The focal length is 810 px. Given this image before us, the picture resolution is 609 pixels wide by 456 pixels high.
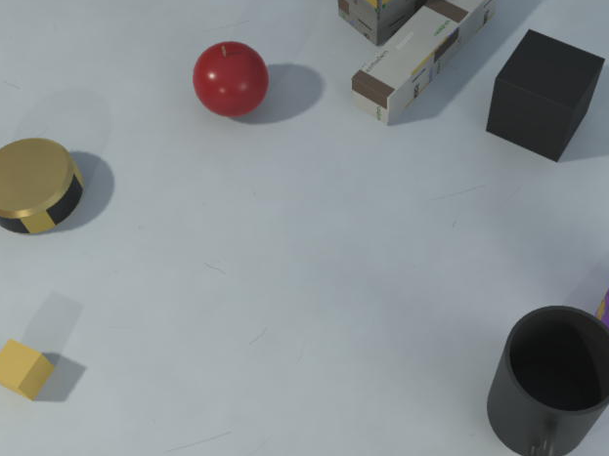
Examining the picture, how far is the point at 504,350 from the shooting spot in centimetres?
52.5

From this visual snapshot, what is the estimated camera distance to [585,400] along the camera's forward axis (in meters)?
0.60

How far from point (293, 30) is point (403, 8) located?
0.11 metres

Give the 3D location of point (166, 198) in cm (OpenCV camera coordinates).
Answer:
(-12.3, -2.6, 73.3)

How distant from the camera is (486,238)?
0.69 meters

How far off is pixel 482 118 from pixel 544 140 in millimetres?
69

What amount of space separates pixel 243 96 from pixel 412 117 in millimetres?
158

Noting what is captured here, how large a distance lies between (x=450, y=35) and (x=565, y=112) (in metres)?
0.15

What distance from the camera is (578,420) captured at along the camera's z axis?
1.663 ft

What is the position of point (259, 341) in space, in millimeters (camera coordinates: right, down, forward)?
(-36, 91, 654)

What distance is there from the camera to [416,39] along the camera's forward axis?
755mm

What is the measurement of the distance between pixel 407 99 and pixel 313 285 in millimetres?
206

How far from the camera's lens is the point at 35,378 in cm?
63.6

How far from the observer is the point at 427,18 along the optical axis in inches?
30.26

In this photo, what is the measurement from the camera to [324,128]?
0.76 metres

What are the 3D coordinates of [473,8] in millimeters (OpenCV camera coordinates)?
(161, -210, 771)

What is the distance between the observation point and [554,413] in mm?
500
